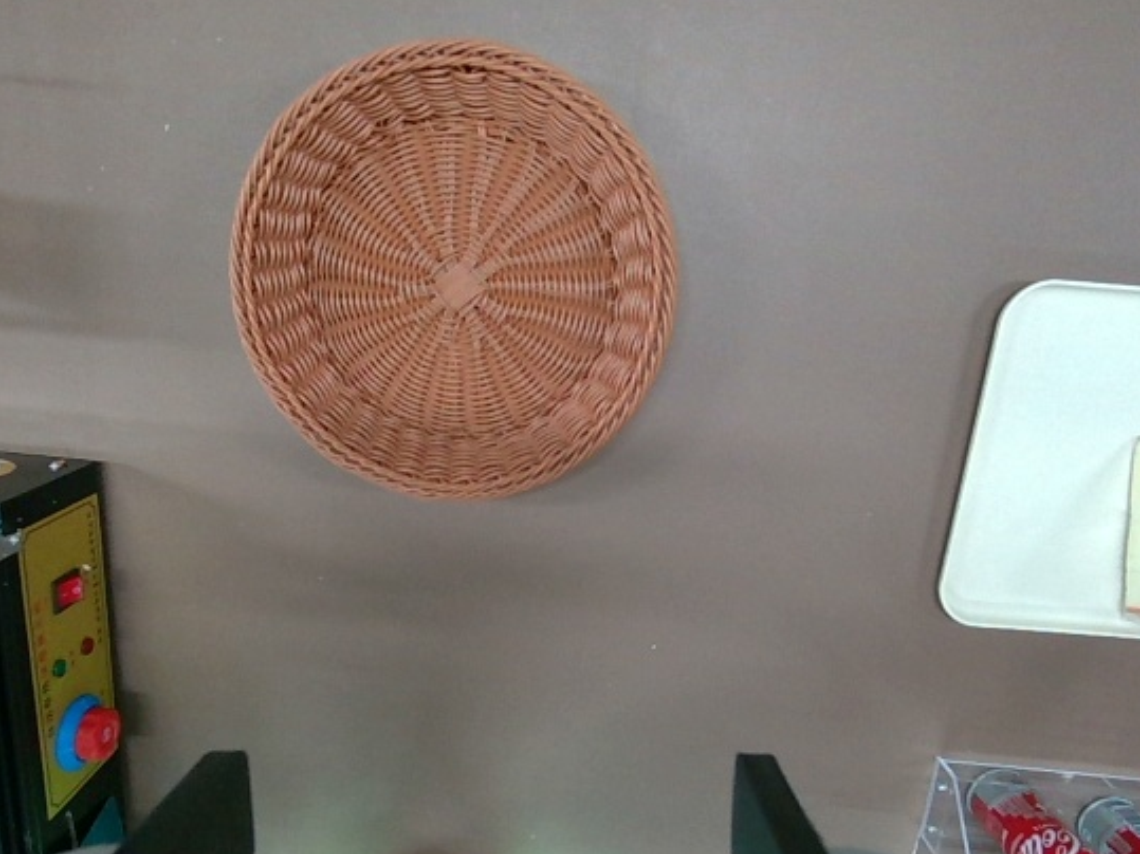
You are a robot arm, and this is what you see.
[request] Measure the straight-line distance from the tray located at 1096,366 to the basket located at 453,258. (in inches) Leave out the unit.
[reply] 18.4
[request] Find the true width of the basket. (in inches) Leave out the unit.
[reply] 11.4
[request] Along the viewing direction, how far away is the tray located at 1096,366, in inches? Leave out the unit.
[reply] 23.1
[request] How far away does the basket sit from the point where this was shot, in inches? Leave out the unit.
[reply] 22.6
